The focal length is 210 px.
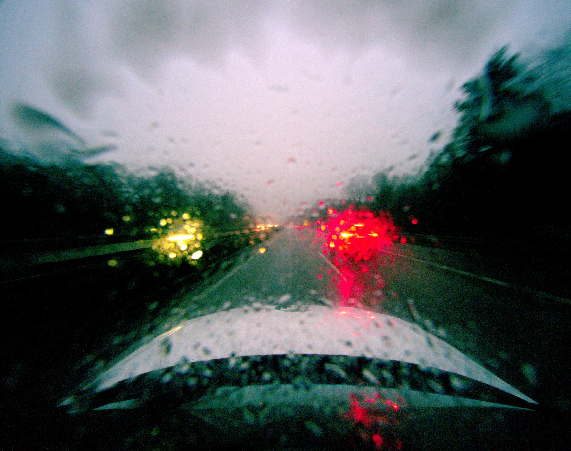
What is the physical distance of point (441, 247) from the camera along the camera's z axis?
13.3 meters

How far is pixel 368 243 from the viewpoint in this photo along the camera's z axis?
351 inches

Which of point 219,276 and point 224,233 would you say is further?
point 224,233

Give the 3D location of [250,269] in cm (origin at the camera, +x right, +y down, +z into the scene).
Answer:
(-139, 157, 753)

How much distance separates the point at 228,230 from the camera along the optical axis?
44.6 feet

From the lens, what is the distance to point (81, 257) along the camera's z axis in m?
4.64

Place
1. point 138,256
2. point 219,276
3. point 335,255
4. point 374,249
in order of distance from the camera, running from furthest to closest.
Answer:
point 335,255 → point 374,249 → point 219,276 → point 138,256

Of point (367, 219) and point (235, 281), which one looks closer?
point (235, 281)

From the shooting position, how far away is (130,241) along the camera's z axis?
532 cm

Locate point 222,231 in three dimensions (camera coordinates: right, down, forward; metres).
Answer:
(-3.83, 0.42, 12.24)

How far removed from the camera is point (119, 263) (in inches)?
184

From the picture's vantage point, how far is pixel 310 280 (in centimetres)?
592

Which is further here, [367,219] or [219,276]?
[367,219]

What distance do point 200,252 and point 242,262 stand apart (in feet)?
7.83

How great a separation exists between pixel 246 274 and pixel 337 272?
2.95 meters

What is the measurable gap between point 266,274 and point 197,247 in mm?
3489

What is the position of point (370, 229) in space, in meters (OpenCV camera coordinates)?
(3.40, 0.21, 8.98)

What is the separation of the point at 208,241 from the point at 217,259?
5.55 ft

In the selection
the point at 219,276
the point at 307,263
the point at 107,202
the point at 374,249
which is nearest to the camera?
the point at 219,276

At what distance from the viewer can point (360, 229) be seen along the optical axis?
900cm

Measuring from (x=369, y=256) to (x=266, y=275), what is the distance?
460 centimetres

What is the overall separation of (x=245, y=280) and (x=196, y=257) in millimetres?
4485

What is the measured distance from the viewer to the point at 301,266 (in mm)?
8156
